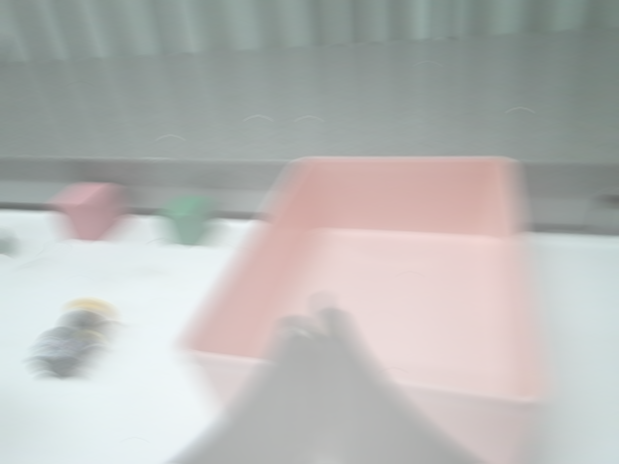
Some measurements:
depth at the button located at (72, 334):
474 mm
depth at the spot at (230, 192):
655 mm
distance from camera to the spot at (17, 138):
793 mm
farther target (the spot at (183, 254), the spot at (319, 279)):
the spot at (183, 254)
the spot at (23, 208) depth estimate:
792 mm
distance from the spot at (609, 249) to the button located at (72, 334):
570 mm
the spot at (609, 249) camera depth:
525 mm
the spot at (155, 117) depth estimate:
802 mm
